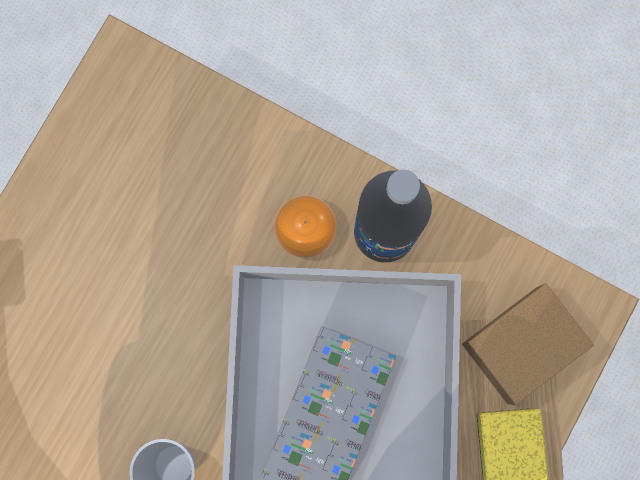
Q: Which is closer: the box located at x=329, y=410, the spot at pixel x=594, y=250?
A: The box located at x=329, y=410
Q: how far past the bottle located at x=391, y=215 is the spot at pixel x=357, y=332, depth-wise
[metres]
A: Around 0.21 meters
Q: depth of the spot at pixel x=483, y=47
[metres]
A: Around 2.00 meters
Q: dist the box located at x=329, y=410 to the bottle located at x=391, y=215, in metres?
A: Around 0.28 meters
